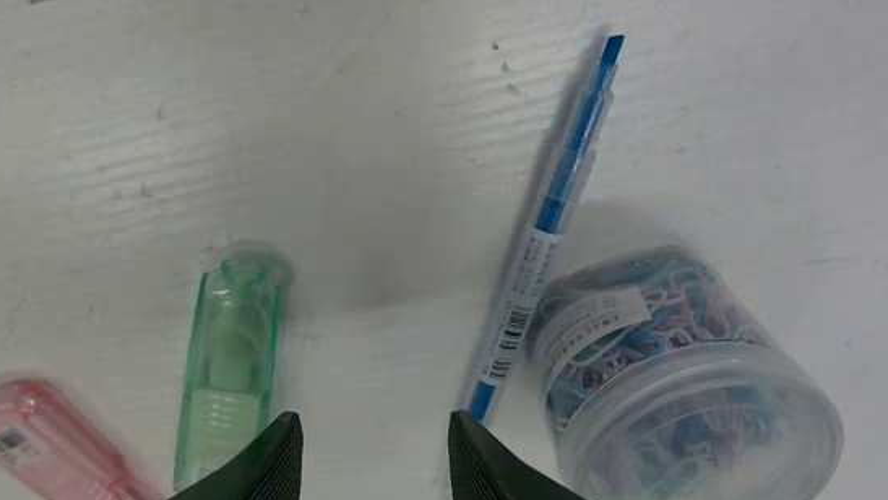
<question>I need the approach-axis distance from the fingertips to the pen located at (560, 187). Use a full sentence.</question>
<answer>Counting only the direction the gripper points, the pen located at (560, 187) is ahead of the jaw tips by 4.6 cm.</answer>
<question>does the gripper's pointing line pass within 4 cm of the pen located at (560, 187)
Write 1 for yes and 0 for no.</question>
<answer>0</answer>
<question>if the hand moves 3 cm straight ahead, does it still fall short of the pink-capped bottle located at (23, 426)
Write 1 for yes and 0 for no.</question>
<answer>0</answer>
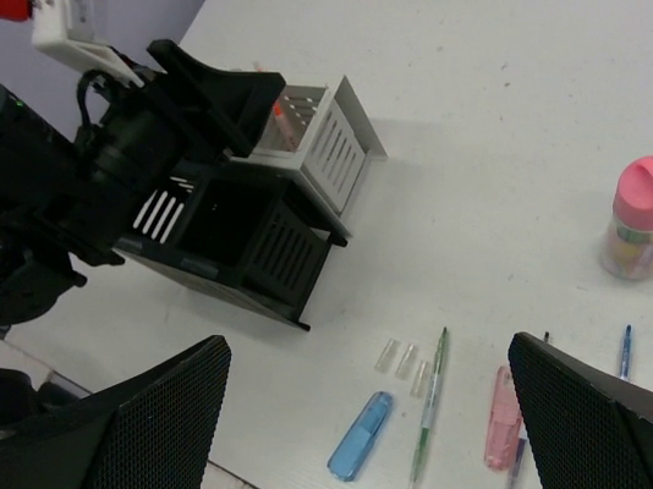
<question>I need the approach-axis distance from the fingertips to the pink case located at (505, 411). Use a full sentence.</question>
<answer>Counting only the direction the gripper points, the pink case located at (505, 411) is ahead of the jaw tips by 8.9 cm.</answer>
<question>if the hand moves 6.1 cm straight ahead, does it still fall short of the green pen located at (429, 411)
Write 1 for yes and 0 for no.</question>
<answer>1</answer>
